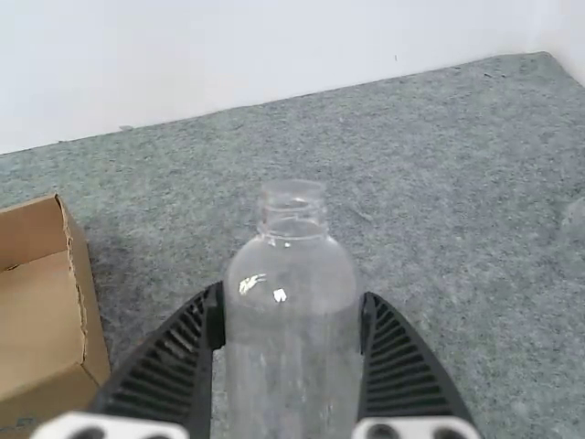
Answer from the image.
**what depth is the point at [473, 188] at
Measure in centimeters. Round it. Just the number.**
38

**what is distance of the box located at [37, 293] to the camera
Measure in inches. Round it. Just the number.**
12

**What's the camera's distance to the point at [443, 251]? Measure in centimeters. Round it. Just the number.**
33

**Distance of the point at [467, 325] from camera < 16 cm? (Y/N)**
N.

